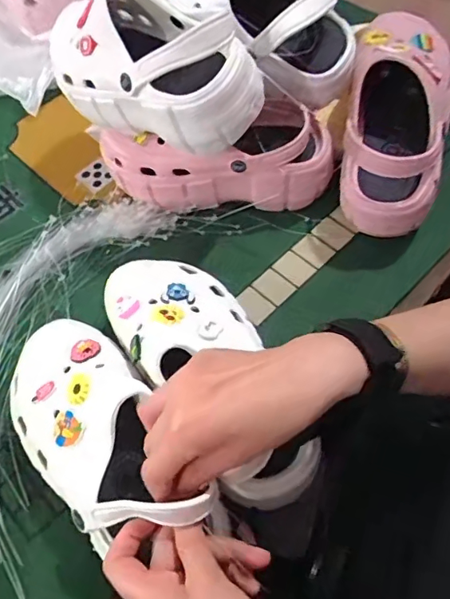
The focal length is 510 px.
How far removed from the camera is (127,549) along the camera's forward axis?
33.2 centimetres

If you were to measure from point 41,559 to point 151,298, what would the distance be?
0.761 ft

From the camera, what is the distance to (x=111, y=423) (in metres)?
0.372

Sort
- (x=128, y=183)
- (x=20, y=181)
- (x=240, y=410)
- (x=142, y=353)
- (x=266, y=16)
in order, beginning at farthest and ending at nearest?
(x=20, y=181) > (x=128, y=183) > (x=266, y=16) > (x=142, y=353) > (x=240, y=410)

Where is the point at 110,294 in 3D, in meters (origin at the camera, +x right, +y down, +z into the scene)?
(-0.102, -0.004, 0.456)

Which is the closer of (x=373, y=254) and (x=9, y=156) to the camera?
(x=373, y=254)

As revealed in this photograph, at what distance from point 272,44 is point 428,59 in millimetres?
164

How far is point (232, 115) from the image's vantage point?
44.8 cm

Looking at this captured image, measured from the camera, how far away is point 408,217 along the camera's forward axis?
49.0 centimetres

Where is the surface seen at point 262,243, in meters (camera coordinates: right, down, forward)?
(0.042, -0.062, 0.567)

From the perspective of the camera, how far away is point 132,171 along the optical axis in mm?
559

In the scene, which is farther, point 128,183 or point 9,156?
point 9,156

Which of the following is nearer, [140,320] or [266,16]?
[140,320]

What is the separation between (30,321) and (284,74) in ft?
1.186

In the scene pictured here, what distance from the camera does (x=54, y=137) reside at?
0.680 metres

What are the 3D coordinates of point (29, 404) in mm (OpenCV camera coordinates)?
(-158, 86, 417)

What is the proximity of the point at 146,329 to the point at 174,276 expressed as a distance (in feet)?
0.242

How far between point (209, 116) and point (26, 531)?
386 millimetres

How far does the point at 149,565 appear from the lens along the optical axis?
32.9cm

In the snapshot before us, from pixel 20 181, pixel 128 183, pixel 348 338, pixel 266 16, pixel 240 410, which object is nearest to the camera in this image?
pixel 240 410

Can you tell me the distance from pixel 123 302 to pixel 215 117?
17.8cm

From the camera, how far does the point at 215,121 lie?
0.444m

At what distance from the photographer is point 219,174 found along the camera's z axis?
537 millimetres
